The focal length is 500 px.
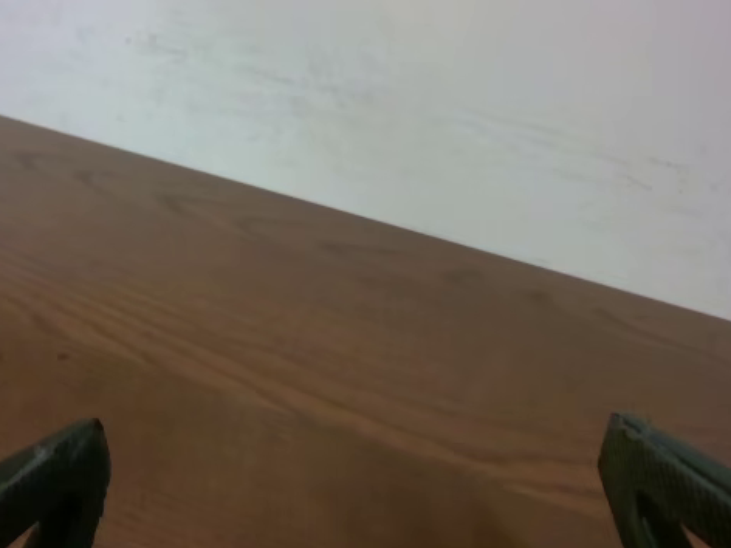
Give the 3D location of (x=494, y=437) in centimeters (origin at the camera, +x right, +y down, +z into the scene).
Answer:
(8.8, 11.2, 34.5)

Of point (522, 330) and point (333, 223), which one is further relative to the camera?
point (333, 223)

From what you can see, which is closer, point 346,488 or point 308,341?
point 346,488

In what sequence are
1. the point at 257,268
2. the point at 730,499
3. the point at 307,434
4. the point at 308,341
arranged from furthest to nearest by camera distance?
the point at 257,268 → the point at 308,341 → the point at 307,434 → the point at 730,499

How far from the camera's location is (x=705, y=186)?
528 millimetres

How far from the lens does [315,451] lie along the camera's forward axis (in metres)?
0.304

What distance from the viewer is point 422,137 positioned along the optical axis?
0.569 metres

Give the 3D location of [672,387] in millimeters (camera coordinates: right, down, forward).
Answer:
(266, 99, 440)

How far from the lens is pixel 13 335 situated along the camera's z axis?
0.333 meters

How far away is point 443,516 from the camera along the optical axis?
28.4 cm

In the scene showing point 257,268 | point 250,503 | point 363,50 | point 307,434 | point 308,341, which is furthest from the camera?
point 363,50

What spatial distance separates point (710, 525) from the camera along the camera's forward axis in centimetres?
6.9

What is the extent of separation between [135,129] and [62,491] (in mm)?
656

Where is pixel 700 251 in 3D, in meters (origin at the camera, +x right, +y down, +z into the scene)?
(0.366, -0.025, 0.556)

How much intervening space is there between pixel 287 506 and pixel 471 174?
1.378ft

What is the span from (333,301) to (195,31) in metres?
0.370

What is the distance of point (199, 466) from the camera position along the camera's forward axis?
0.913 feet

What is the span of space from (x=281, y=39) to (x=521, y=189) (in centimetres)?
31.7

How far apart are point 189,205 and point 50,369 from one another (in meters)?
0.282

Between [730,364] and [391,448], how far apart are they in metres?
0.382

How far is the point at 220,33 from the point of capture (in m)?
0.568

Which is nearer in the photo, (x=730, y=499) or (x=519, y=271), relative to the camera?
(x=730, y=499)

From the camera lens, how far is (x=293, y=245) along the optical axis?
0.525 meters
